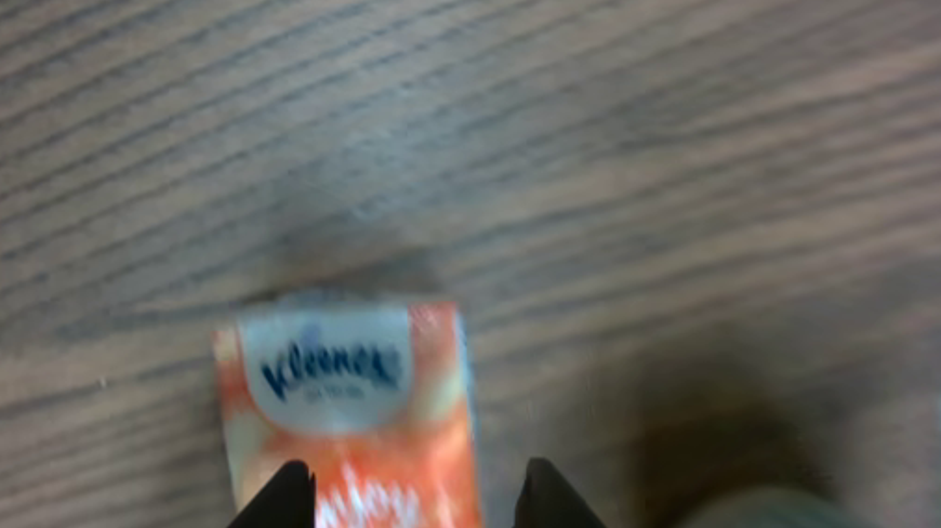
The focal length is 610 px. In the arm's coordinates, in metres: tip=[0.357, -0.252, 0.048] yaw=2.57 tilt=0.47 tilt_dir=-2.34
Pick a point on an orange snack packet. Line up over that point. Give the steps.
Orange snack packet: at (343, 372)
Where the gripper would land: (390, 445)
Offset right in the image ≈ -0.011 m
Offset up in the image ≈ 0.015 m
Image right, in the arm's axes = (cos(yaw), sin(yaw)) = (cos(2.57), sin(2.57)) = (-0.841, 0.541)
Image up, in the arm's axes = (-sin(yaw), cos(yaw)) = (-0.541, -0.841)
Move = offset right * image right + offset up * image up = -0.011 * (-0.841, 0.541) + 0.015 * (-0.541, -0.841) = (0.001, -0.019) m
Goal = tip + move = (0.357, -0.252) + (0.001, -0.019) = (0.358, -0.271) m
Distance to move = sqrt(0.001^2 + (-0.019)^2) = 0.019 m
Lined up already (within 0.02 m)? 0.019 < 0.02, so yes
